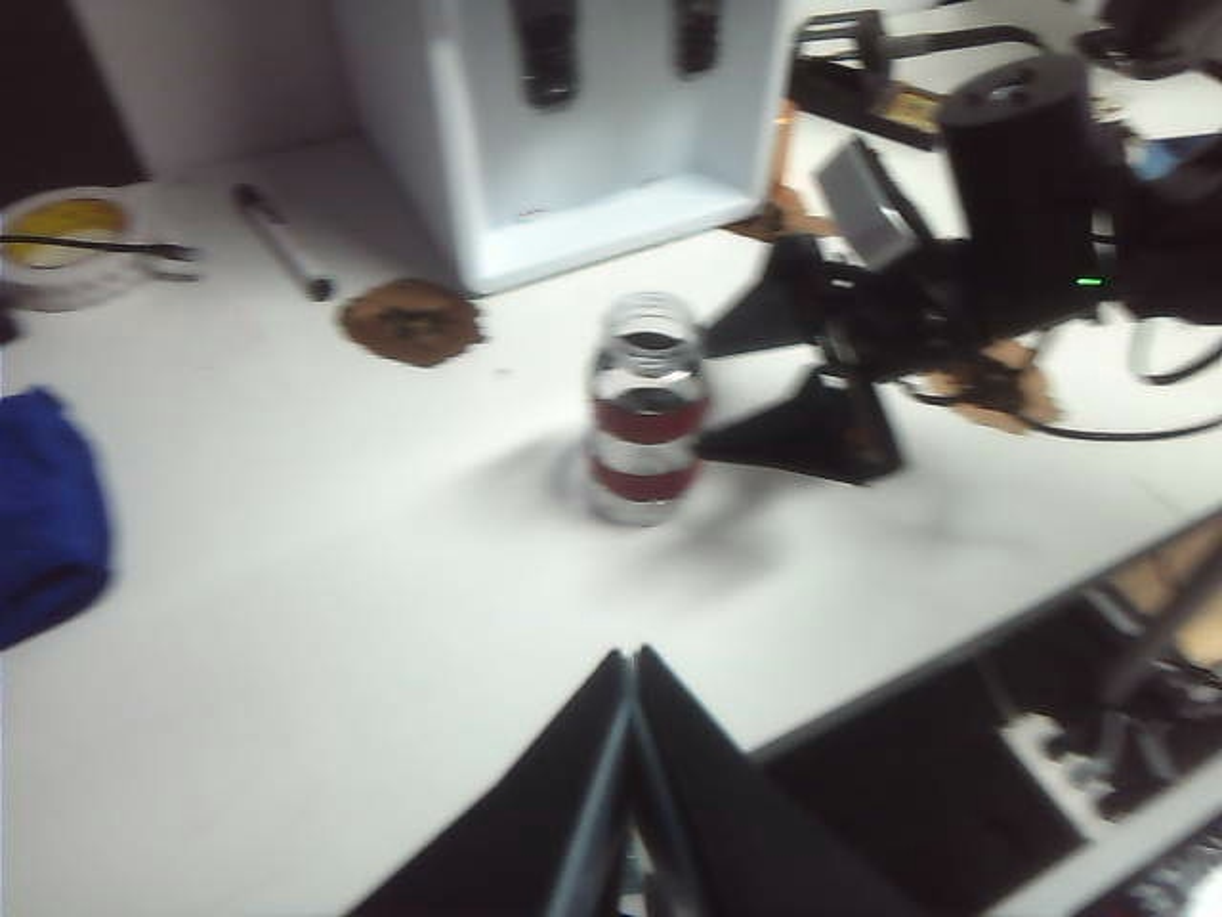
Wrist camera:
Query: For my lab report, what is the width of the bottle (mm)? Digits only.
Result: 57
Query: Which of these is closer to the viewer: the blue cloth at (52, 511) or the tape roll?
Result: blue cloth
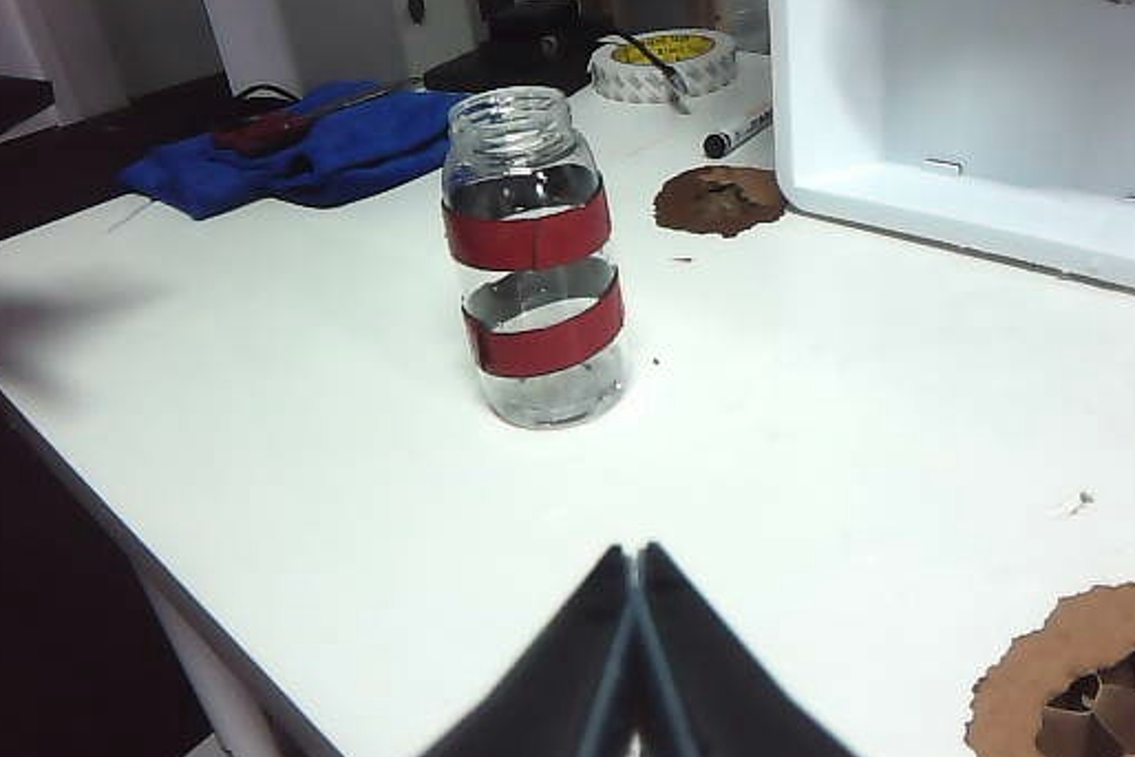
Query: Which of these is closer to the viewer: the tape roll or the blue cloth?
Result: blue cloth
